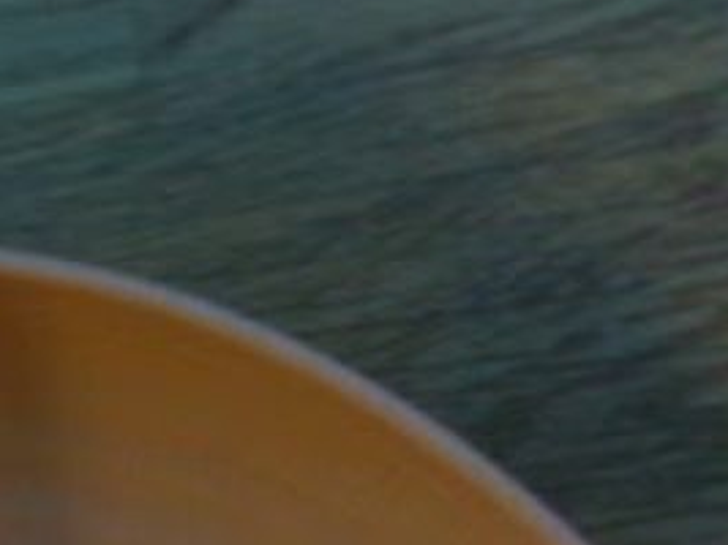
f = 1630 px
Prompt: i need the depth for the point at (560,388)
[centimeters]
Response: 15.8

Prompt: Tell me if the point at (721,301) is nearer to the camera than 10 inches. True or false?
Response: True

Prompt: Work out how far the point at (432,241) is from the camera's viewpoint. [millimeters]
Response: 162

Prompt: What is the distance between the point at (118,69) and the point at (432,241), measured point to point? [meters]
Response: 0.038

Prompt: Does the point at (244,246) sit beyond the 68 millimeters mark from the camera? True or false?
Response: True

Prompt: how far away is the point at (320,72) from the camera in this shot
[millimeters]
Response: 168

